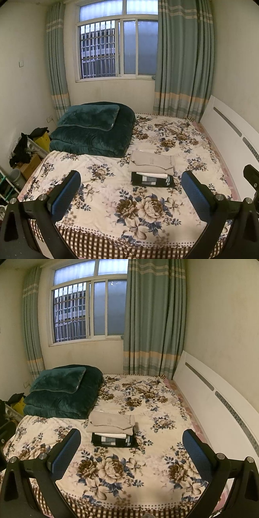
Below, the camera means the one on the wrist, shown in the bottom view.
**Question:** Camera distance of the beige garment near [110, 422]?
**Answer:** From the lens, the beige garment near [110, 422] is about 0.814 m away.

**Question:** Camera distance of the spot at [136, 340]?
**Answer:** From the lens, the spot at [136, 340] is about 1.649 m away.

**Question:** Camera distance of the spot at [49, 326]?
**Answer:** From the lens, the spot at [49, 326] is about 1.659 m away.

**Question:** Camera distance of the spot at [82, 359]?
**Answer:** From the lens, the spot at [82, 359] is about 1.901 m away.

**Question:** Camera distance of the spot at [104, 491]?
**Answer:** From the lens, the spot at [104, 491] is about 0.512 m away.

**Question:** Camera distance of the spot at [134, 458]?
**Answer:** From the lens, the spot at [134, 458] is about 0.734 m away.

